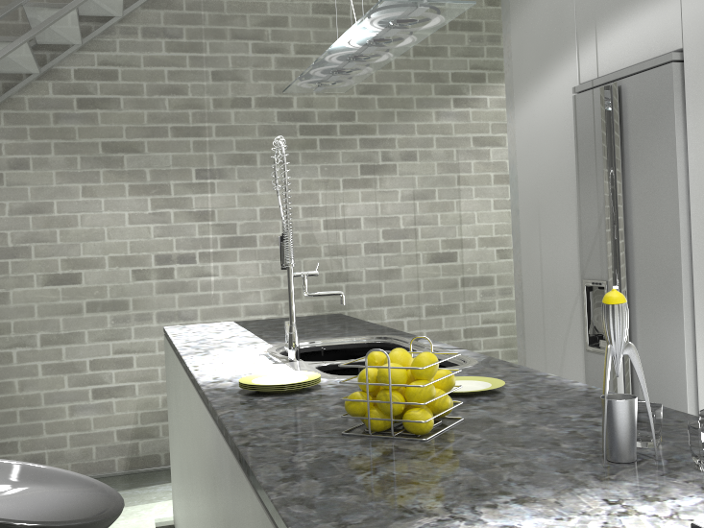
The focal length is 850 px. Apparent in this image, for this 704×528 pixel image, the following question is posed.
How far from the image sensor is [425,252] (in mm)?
5732

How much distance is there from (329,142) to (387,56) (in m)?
2.42

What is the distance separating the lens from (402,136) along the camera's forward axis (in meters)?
5.68

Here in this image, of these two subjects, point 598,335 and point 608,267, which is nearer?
point 608,267

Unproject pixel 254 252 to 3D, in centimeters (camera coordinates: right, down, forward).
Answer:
(-62, -7, 543)

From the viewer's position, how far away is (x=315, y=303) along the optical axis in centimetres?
554

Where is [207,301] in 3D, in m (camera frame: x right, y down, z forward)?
(-0.90, 0.24, 5.35)

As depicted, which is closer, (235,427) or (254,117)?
(235,427)

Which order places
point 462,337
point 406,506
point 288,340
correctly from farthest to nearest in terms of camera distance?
point 462,337
point 288,340
point 406,506

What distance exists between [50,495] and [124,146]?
351 cm

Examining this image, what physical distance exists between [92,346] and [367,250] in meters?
1.82

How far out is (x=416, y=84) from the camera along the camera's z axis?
18.7 ft

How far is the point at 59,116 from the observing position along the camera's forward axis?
16.7 ft

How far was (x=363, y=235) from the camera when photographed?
5613 mm

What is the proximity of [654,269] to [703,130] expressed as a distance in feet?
1.94

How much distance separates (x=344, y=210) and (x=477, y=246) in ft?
3.21

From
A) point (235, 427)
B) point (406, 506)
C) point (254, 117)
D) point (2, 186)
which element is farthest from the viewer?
point (254, 117)

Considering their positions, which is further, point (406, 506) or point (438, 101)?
point (438, 101)

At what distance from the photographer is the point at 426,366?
1634mm

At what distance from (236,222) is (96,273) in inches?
35.4

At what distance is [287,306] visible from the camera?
549 centimetres

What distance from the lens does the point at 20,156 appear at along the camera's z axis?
5044mm

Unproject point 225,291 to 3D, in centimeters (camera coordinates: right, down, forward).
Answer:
(-80, 17, 538)
